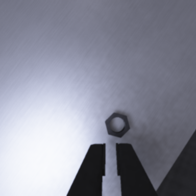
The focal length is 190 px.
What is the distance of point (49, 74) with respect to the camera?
149 millimetres

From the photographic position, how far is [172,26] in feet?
0.492

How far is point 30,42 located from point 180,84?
0.391ft

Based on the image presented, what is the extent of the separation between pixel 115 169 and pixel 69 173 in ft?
0.110

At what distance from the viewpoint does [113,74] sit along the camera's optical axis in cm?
14.8

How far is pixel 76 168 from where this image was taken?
0.143 meters

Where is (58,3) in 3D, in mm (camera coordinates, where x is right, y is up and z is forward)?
(-31, 73, 154)

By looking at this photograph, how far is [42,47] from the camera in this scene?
0.151m

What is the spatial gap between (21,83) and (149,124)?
0.101 meters

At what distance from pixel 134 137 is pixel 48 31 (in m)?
0.104

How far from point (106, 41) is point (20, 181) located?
121 mm

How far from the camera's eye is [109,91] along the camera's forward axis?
5.78 inches

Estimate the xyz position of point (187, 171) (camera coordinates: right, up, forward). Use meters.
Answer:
(0.066, -0.054, 0.141)

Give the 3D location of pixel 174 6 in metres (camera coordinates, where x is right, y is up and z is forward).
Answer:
(0.061, 0.072, 0.151)

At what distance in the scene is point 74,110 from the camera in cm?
14.6

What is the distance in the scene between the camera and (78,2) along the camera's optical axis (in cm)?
15.3

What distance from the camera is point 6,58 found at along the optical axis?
0.151 metres
